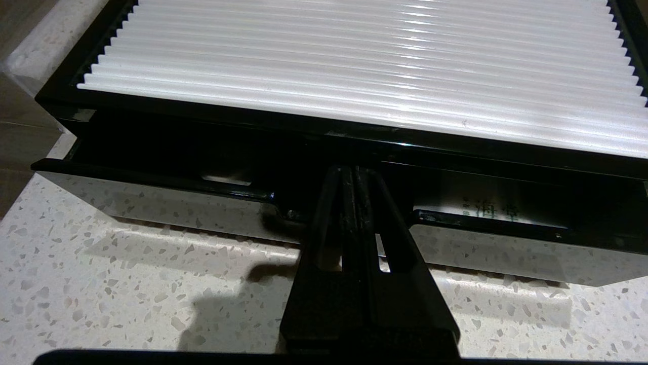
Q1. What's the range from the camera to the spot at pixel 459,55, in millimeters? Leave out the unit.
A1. 117

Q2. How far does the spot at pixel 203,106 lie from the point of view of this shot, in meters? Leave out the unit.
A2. 0.107

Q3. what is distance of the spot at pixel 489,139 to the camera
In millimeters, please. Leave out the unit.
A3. 101

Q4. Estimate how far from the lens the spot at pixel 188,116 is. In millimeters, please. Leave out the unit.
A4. 106

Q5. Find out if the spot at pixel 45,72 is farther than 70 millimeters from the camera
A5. Yes.

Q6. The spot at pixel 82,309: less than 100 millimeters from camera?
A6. No.

